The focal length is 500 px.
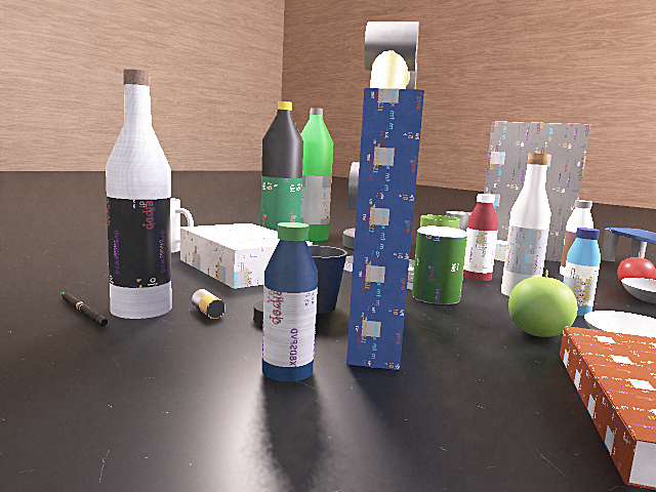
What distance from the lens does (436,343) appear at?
594mm

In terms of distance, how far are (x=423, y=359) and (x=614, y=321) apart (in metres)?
0.30

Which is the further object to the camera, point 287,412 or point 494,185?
point 494,185

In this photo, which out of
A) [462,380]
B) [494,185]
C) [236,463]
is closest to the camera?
[236,463]

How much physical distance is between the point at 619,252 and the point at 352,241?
0.71 m

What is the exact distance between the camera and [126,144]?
59.2 cm

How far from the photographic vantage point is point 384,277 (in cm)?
49.9

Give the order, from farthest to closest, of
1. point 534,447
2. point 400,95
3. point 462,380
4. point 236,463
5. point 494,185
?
point 494,185 → point 462,380 → point 400,95 → point 534,447 → point 236,463

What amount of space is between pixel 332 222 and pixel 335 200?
25.64 inches

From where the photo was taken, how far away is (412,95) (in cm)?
46.3

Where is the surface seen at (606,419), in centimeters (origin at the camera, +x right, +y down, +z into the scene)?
(22.7, 14.2, 40.5)

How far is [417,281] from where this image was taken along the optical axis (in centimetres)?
75.2

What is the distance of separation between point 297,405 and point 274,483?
0.10 m

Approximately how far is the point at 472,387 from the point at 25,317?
1.732ft

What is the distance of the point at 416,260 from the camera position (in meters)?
0.75

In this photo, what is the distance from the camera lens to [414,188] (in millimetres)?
478

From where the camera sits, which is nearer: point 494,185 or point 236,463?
point 236,463

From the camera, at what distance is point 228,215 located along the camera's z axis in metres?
1.52

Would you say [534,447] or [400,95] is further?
[400,95]

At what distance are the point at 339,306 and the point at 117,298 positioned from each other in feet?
0.97

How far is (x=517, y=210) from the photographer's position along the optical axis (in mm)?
793

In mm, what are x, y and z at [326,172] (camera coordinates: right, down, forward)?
(-4, -173, 1173)

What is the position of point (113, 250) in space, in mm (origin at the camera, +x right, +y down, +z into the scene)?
(-264, 6, 611)
